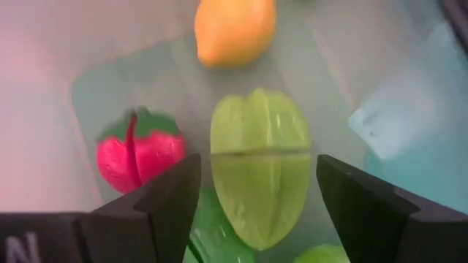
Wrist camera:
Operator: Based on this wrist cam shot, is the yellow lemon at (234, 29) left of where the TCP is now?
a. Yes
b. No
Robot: a
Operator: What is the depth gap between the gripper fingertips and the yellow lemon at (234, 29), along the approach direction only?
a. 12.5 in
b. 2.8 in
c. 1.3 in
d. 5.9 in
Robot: c
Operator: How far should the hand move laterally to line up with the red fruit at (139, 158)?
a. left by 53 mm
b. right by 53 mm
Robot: a
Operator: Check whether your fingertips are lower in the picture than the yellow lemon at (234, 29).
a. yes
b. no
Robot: a
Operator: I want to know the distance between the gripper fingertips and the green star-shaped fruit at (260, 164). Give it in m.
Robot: 0.006 m
